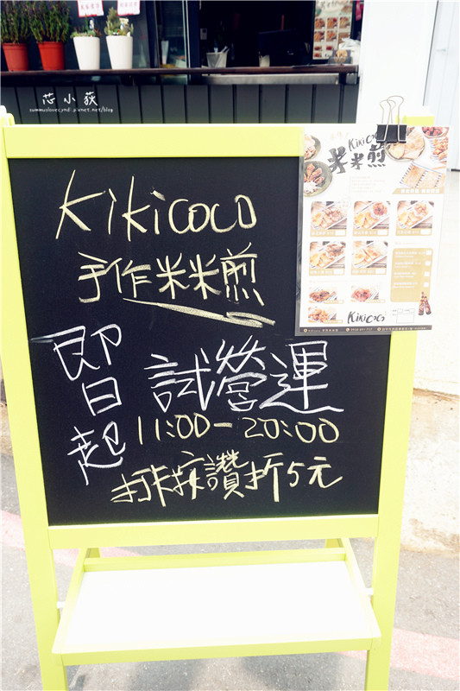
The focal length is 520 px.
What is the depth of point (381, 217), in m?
0.546
